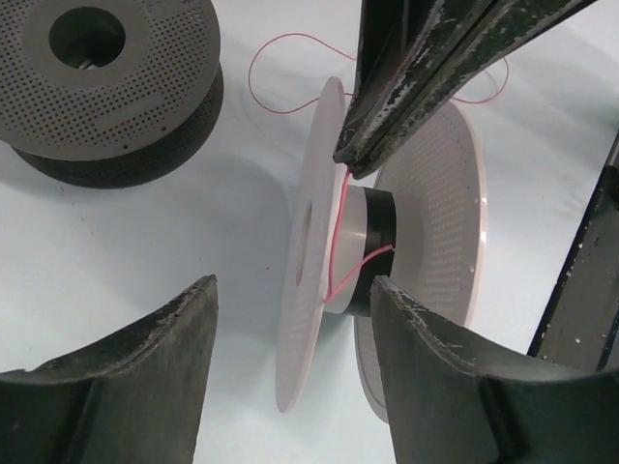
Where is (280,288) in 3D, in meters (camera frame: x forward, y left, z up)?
(0.354, 0.025, -0.048)

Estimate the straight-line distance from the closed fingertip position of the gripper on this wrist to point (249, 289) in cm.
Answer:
20.7

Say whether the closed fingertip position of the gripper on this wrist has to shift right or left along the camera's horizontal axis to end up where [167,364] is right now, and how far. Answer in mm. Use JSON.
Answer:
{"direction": "left", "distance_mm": 25}

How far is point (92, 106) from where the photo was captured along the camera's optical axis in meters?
0.296

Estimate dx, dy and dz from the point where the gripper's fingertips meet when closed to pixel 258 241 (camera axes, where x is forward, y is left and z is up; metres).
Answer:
(0.210, 0.039, 0.011)

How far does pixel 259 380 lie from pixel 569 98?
0.427 metres

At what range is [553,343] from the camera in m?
0.378

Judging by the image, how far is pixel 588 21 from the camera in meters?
0.477

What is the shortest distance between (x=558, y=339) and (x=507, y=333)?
4.9 cm

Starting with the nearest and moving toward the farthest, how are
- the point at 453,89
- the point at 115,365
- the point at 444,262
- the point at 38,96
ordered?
the point at 115,365 < the point at 453,89 < the point at 444,262 < the point at 38,96

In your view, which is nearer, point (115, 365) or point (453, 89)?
point (115, 365)

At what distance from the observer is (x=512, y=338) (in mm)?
375

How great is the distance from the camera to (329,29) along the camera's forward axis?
16.56 inches

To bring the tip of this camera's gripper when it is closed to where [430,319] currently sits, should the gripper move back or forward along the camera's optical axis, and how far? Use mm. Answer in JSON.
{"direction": "back", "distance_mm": 47}

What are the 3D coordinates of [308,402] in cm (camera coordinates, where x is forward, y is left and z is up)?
(33.5, 0.1, -13.8)

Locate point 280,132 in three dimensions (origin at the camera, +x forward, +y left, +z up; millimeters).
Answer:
(386, 28, 92)

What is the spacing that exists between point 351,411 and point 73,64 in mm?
359

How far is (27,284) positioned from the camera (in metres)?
0.322

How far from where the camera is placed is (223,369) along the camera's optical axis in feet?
1.085

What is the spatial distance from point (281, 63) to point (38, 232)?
26.5 cm

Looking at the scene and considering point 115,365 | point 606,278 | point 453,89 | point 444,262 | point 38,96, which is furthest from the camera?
point 606,278

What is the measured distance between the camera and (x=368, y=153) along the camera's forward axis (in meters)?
0.127

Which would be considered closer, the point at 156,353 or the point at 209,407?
the point at 156,353

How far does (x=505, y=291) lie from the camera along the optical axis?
0.385 meters

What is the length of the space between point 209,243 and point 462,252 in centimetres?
22.7

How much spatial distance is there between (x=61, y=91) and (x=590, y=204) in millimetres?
485

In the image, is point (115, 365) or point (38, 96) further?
point (38, 96)
